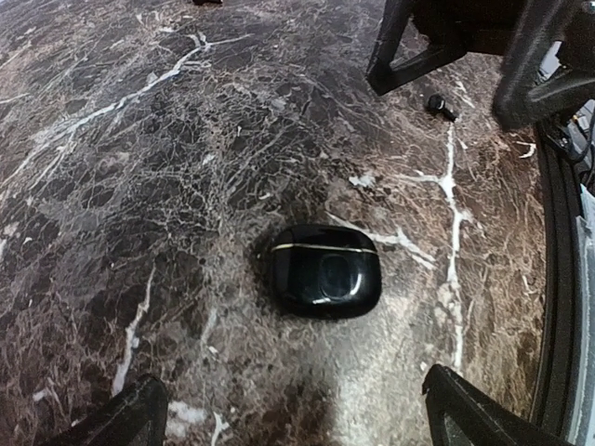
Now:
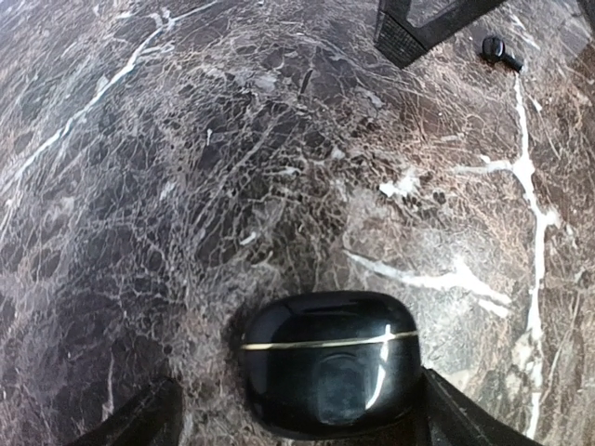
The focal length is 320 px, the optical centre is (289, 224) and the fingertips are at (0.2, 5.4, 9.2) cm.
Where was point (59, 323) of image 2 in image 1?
[106, 240]
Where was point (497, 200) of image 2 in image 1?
[426, 198]
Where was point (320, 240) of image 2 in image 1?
[310, 203]
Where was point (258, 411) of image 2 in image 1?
[282, 287]
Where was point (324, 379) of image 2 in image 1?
[326, 268]
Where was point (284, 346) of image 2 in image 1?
[302, 245]
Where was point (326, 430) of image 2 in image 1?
[322, 309]
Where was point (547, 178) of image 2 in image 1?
[464, 191]
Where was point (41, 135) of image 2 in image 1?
[95, 104]
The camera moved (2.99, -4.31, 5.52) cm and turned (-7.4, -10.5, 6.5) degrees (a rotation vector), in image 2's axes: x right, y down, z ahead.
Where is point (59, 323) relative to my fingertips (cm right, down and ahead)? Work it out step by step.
Match in image 1: (106, 240)
Lens distortion: too large to triangulate
Depth by eye ≈ 10.3 cm
Right of the camera ≈ -9.5 cm
Down from the camera ≈ 4.1 cm
Offset = (right, down, depth) - fingertips = (-9.5, 4.1, 10.3) - (0.2, 5.4, 9.2) = (-9.7, -1.3, 1.1) cm
Between the fingers? no
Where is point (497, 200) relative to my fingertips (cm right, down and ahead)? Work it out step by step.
Match in image 1: (426, 198)
Lens distortion: large, but it mostly cancels out here
Without the rotation = (426, 198) rotated by (7.4, 10.5, -6.5) degrees = (500, 130)
Shift in y = 130 - 200 = -70 px
Pixels from centre = 130 - 224 = -94 px
Depth = (focal length * move down - pixels from centre * move ahead) / shift = (320 * (-4.31) - (-94) * 5.52) / (-70) = (-1379.2 - (-518.88)) / (-70) = -860.32 / (-70) = 12.3 cm
Right of the camera ≈ 9.4 cm
Down from the camera ≈ -1.1 cm
Offset = (right, down, depth) - fingertips = (9.4, -1.1, 12.3) - (0.2, 5.4, 9.2) = (9.2, -6.5, 3.1) cm
Between the fingers? no
